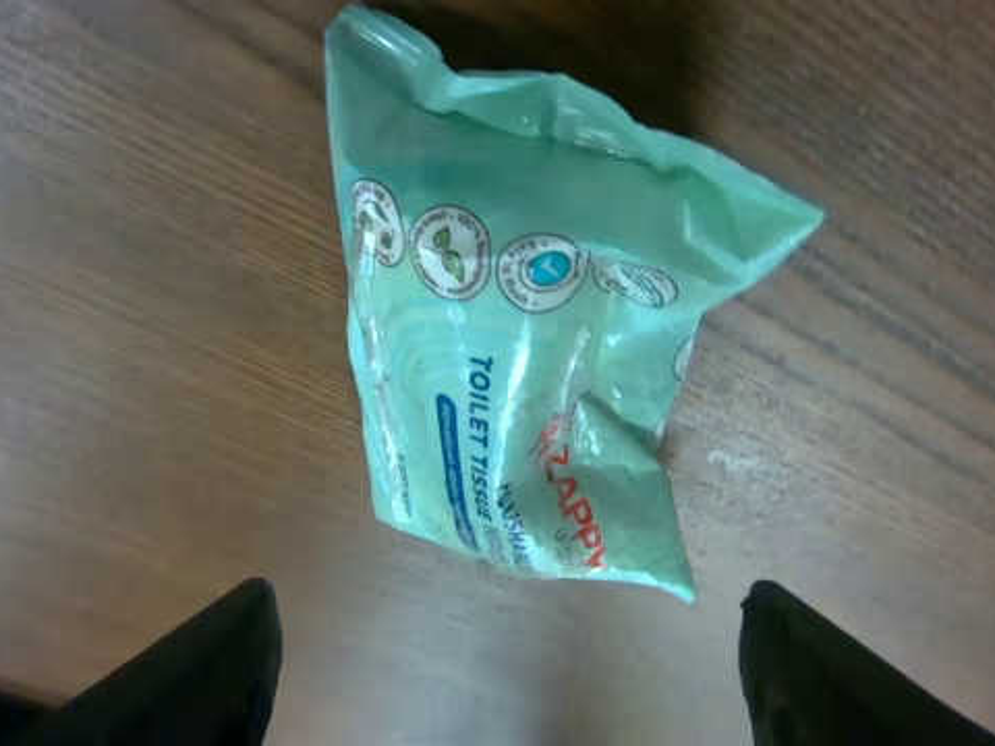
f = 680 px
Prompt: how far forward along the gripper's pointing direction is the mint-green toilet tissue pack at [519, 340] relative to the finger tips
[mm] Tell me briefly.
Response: About 29 mm.

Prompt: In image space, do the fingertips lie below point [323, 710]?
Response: No.

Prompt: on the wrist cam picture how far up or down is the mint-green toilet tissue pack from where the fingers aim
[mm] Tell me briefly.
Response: Should be 30 mm up.

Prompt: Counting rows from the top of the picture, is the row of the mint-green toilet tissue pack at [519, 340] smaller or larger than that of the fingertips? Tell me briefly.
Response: The row number is smaller for the mint-green toilet tissue pack at [519, 340].

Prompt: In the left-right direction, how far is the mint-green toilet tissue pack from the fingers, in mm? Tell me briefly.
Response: About 3 mm right, I think.

